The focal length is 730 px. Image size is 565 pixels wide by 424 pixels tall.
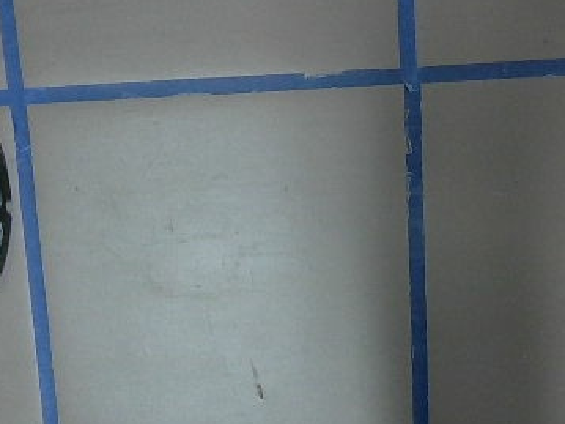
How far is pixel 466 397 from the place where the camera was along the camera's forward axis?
1.514 feet

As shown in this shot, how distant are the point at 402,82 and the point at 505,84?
0.201 ft

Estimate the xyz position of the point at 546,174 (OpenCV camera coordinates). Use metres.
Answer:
(0.159, -0.023, 0.436)

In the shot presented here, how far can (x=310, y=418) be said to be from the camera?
1.541 feet

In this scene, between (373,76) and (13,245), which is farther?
(13,245)

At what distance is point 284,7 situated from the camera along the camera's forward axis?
43.1cm

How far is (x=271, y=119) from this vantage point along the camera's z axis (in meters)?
0.441

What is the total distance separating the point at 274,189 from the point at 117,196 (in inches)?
3.86

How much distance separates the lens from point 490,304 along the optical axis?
45.1cm

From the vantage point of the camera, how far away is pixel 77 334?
47.0 centimetres

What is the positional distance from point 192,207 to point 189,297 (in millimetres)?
57

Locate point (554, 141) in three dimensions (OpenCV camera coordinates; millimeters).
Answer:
(163, -42, 433)

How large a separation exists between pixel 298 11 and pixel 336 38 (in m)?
0.027

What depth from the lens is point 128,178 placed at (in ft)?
1.485

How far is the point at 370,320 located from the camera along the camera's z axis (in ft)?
1.501

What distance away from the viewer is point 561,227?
44.1cm

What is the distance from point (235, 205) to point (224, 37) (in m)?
0.102

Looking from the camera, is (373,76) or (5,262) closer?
(373,76)

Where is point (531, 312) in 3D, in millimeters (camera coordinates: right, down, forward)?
(154, 62, 450)

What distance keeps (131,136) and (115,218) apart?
0.052 metres
